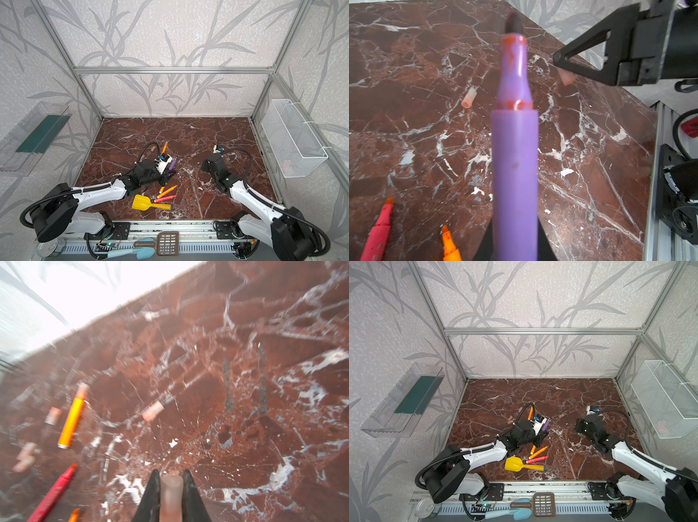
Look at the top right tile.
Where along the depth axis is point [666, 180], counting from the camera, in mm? The camera is 315 millimetres from point [666, 180].
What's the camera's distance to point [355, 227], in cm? Somewhere near 14.2 centimetres.
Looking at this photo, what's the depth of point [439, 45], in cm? Looks like 32.1 centimetres.
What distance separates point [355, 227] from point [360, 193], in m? ~0.033 metres
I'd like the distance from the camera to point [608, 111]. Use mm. Depth: 402 millimetres.
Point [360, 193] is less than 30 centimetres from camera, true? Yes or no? Yes
